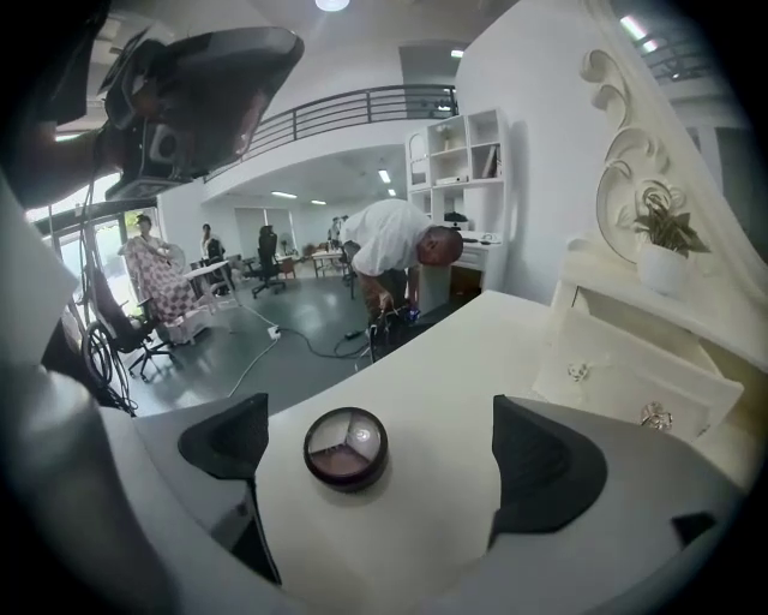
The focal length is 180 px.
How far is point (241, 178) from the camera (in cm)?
269.5
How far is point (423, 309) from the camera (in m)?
1.830
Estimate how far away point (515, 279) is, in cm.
140.8
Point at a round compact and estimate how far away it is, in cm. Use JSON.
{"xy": [345, 445], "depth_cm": 9.6}
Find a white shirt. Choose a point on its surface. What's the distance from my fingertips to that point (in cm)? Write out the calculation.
Where the fingertips would meet: at (371, 393), depth ~ 10.7 cm
White shirt: at (388, 230), depth ~ 90.6 cm
Forward = object depth - fingertip depth = 90.6 - 10.7 = 79.9 cm
Right of the fingertips ~ 3.5 cm
Down from the fingertips ~ -46.4 cm
Straight-line distance = sqrt(forward**2 + right**2 + down**2) = sqrt(79.9**2 + 3.5**2 + (-46.4)**2) = 92.5 cm
